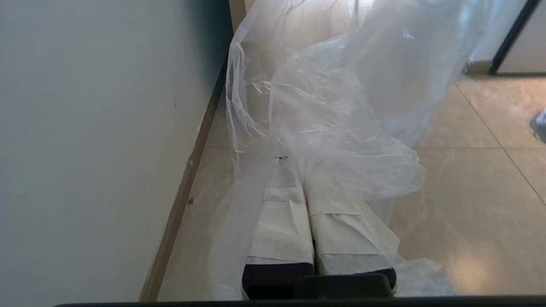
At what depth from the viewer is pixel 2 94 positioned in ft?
1.13

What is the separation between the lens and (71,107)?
0.45 metres

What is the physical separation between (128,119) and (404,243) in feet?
2.69

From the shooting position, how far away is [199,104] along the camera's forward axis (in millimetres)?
1120

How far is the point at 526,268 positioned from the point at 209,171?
102.2 centimetres

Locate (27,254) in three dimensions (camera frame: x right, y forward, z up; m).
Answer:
(-0.343, 0.384, -0.135)

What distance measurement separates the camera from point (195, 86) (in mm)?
1071

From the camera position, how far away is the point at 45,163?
406 millimetres

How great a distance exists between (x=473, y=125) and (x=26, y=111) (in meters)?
1.44

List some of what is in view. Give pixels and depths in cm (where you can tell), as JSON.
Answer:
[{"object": "grey wall", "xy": [85, 149], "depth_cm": 48.9}, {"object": "trash bag", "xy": [341, 111]}]

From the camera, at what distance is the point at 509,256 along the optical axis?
31.17 inches

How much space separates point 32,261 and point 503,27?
72.69 inches

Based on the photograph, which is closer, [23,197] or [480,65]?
[23,197]

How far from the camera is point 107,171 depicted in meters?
0.55

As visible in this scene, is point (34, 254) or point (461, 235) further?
point (461, 235)

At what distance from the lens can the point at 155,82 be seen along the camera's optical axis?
2.429 ft

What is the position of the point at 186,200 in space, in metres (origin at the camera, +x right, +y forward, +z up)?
(-0.302, 0.958, -0.148)

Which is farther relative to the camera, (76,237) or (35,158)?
(76,237)
